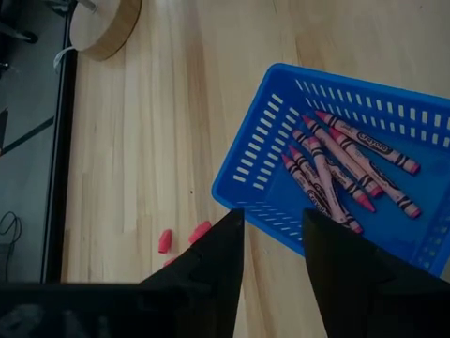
- Looking down from my wrist, is the blue baskets at (436,140) off to my left? Reply YES or NO.
- NO.
- Compute the distance along the gripper's forward axis from the finger tips to the blue baskets at (436,140). Answer in inches. Roughly is fine.
- ~4 inches.
